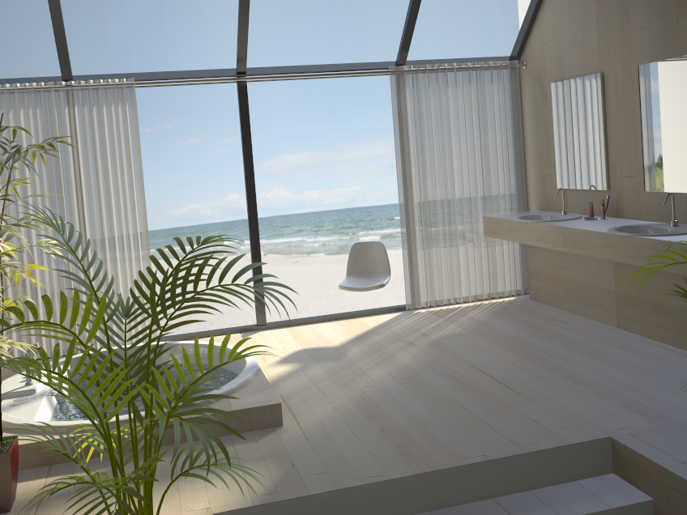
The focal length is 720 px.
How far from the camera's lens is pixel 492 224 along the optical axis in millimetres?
6053

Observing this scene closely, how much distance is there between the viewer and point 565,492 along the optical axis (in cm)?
330

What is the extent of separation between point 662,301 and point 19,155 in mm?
3961

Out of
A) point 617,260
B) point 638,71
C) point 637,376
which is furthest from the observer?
point 638,71

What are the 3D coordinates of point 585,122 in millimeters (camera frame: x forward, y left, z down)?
(5478, -1853, -1034)

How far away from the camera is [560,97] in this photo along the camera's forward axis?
5.75 metres

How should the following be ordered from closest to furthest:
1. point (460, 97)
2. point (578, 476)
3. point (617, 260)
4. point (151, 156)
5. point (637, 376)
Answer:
point (578, 476)
point (637, 376)
point (617, 260)
point (460, 97)
point (151, 156)

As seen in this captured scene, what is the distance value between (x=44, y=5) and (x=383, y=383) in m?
13.0

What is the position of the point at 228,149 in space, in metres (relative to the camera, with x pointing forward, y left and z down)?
(15.83, 2.58, -2.41)

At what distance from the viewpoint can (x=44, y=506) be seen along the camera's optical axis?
10.2 feet

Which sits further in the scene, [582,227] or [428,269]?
[428,269]

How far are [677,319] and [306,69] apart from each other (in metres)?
3.33

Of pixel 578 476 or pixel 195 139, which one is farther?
pixel 195 139

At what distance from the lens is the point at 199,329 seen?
16.2 m

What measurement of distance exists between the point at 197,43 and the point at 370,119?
13.8ft

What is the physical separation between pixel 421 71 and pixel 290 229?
10.5m

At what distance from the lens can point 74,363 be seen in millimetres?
4922

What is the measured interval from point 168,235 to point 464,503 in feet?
43.6

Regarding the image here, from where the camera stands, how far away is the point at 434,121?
608 centimetres

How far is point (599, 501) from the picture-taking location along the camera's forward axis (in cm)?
320

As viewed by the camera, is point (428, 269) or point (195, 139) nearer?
point (428, 269)

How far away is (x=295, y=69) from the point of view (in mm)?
5817

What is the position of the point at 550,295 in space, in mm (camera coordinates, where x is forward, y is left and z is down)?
(6088, -1727, 316)
